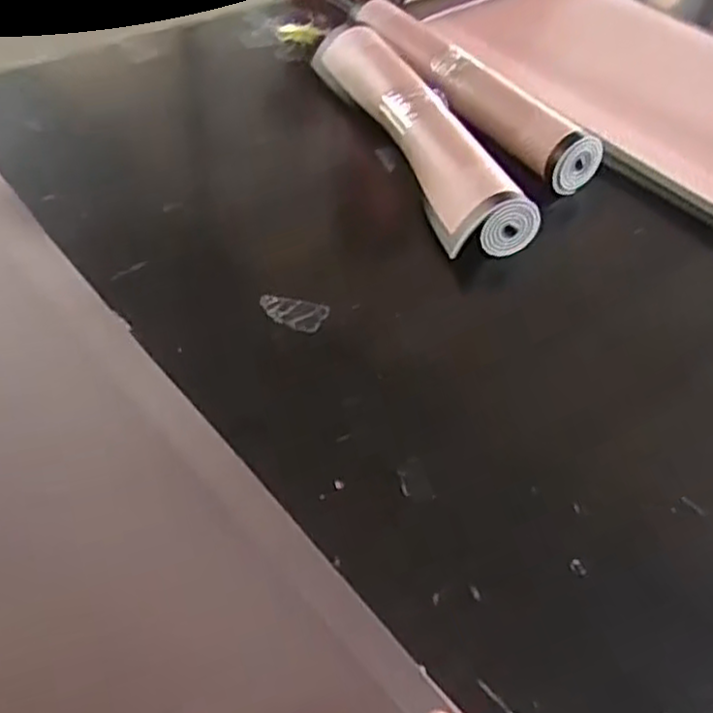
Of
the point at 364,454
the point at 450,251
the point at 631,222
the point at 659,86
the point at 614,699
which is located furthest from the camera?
the point at 659,86

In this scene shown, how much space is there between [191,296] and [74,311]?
141 millimetres

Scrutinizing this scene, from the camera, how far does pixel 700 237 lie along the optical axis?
1.02m

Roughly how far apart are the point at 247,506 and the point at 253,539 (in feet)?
0.09

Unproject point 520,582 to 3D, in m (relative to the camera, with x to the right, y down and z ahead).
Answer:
(0.139, 0.192, 0.654)

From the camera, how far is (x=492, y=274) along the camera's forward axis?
3.035 feet

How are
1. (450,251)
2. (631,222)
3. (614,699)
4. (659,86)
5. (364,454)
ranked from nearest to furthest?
1. (614,699)
2. (364,454)
3. (450,251)
4. (631,222)
5. (659,86)

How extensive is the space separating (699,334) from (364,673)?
60.0cm

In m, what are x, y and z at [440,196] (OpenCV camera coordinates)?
(0.101, -0.194, 0.935)

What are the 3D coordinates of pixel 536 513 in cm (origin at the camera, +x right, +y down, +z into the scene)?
(15.3, 13.4, 65.5)

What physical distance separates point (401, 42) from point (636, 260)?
1.656 ft

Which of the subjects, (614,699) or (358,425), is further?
(358,425)

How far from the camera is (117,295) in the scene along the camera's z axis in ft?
2.74

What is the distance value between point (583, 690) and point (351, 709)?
0.23 m

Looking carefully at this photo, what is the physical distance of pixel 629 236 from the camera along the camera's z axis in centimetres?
96.8

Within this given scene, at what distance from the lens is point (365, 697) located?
18.57 inches

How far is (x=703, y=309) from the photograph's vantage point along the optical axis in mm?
890

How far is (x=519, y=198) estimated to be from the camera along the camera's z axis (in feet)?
2.91

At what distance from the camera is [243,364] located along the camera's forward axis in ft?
2.58

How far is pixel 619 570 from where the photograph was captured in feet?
2.00

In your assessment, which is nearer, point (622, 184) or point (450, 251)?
point (450, 251)

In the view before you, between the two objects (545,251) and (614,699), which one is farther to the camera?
(545,251)

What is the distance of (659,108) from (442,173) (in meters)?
0.55
